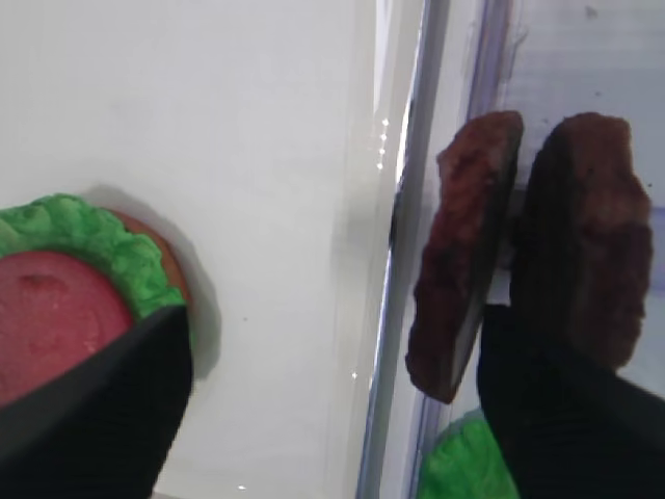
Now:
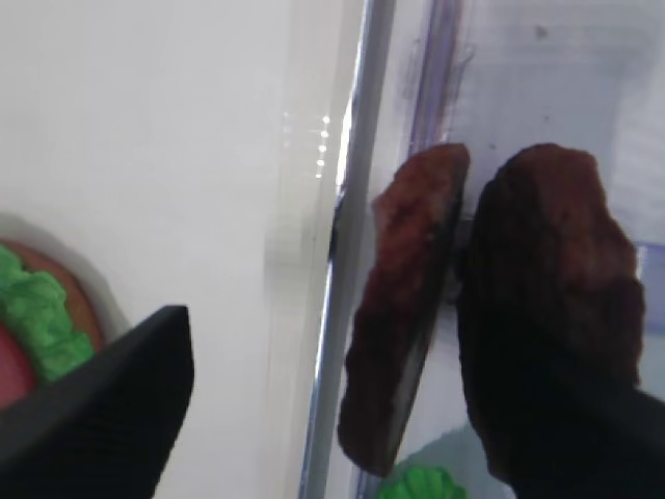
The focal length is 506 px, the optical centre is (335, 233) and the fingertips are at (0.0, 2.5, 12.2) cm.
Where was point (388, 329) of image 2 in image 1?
[452, 261]
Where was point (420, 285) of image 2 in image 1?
[481, 223]
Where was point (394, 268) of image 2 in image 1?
[457, 209]
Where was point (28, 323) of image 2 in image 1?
[129, 279]
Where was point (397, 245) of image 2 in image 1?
[460, 189]
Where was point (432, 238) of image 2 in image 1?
[492, 183]
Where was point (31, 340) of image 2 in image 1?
[132, 294]
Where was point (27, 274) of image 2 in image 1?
[130, 236]
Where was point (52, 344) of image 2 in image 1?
[149, 298]
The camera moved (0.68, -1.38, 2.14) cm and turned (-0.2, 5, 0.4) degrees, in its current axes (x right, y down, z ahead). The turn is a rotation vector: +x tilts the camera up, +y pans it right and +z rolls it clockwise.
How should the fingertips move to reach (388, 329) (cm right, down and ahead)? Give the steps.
In image 1: (452, 261)
Lens distortion: small
Corrected for the turn = (452, 261) rotated by (0.2, -5, -0.4) degrees = (406, 258)
Parallax in y = 258 − 329 = -71 px
Pixels from centre = 258 − 233 = 25 px
Depth = (focal length × move down − pixels from centre × move ahead) ÷ parallax = (506 × (-1.38) − 25 × 2.14) ÷ (-71) = (-698.28 − 53.5) ÷ (-71) = -751.78 ÷ (-71) = 10.6 cm
Right of the camera = (x − centre x) × depth ÷ focal length = (388 − 335) × 10.6 ÷ 506 = 1.1 cm
Down from the camera = (y − centre y) × depth ÷ focal length = (329 − 233) × 10.6 ÷ 506 = 2.0 cm
Offset = (right, down, depth) − fingertips = (1.1, 2.0, 10.6) − (0.0, 2.5, 12.2) = (1.1, -0.5, -1.6) cm
Is that point where the fingertips would close? maybe
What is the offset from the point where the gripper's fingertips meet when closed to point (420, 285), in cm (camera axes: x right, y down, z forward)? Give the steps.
In image 1: (481, 223)
Lens distortion: small
Corrected for the turn = (481, 223) rotated by (0.2, -5, -0.4) degrees = (434, 221)
Parallax in y = 221 − 285 = -64 px
Pixels from centre = 221 − 233 = -12 px
Depth = (focal length × move down − pixels from centre × move ahead) ÷ parallax = (506 × (-1.38) − (-12) × 2.14) ÷ (-64) = (-698.28 − (-25.68)) ÷ (-64) = -672.6 ÷ (-64) = 10.5 cm
Right of the camera = (x − centre x) × depth ÷ focal length = (420 − 335) × 10.5 ÷ 506 = 1.8 cm
Down from the camera = (y − centre y) × depth ÷ focal length = (285 − 233) × 10.5 ÷ 506 = 1.1 cm
Offset = (right, down, depth) − fingertips = (1.8, 1.1, 10.5) − (0.0, 2.5, 12.2) = (1.8, -1.4, -1.7) cm
Is that point where the fingertips would close? no
